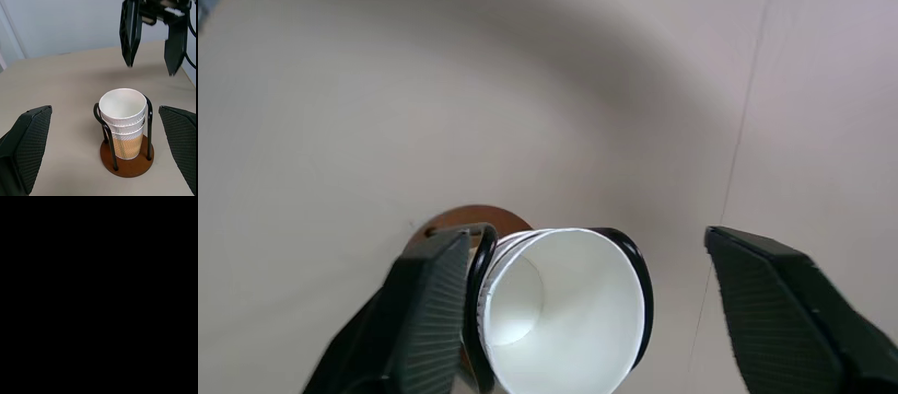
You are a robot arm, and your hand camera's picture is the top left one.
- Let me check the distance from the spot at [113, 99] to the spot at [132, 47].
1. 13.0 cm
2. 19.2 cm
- 1
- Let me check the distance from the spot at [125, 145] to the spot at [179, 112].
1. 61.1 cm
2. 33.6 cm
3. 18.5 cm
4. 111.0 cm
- 3
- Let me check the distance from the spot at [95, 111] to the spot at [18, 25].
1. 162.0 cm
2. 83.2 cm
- 2
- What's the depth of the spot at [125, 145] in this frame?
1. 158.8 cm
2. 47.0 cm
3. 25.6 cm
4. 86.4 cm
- 3
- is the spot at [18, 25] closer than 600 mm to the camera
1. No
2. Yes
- 1
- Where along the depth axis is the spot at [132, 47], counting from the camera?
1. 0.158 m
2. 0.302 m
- 1
